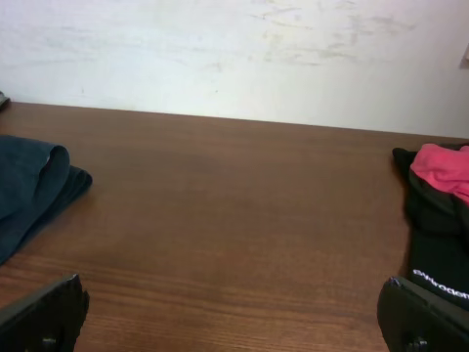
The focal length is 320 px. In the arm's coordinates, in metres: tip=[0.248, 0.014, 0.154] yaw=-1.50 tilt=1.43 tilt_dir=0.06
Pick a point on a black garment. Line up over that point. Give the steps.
Black garment: pixel (459, 268)
Where the gripper would land: below the image
Error right in the image ≈ 0.238 m
Error up in the image ≈ 0.158 m
Image right, in the arm's axes = (cos(yaw), sin(yaw)) = (cos(-1.50), sin(-1.50)) = (0.071, -0.997)
Image up, in the arm's axes = (-sin(yaw), cos(yaw)) = (0.997, 0.071)
Move = error right * image right + error up * image up = 0.238 * (0.071, -0.997) + 0.158 * (0.997, 0.071) = (0.174, -0.226) m
Target = tip + move = (0.248, 0.014) + (0.174, -0.226) = (0.422, -0.212) m
Distance to move = sqrt(0.174^2 + (-0.226)^2) = 0.285 m
Lined up to begin with (within 0.02 m)? 0.285 >= 0.02, so no
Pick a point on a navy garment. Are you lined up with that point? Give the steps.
Navy garment: pixel (3, 181)
Where the gripper would land: below the image
Error right in the image ≈ -0.256 m
Error up in the image ≈ 0.237 m
Image right, in the arm's axes = (cos(yaw), sin(yaw)) = (cos(-1.50), sin(-1.50)) = (0.071, -0.997)
Image up, in the arm's axes = (-sin(yaw), cos(yaw)) = (0.997, 0.071)
Move = error right * image right + error up * image up = -0.256 * (0.071, -0.997) + 0.237 * (0.997, 0.071) = (0.218, 0.272) m
Target = tip + move = (0.248, 0.014) + (0.218, 0.272) = (0.466, 0.286) m
Distance to move = sqrt(0.218^2 + 0.272^2) = 0.349 m
Lined up (within 0.02 m)? 0.349 >= 0.02, so no
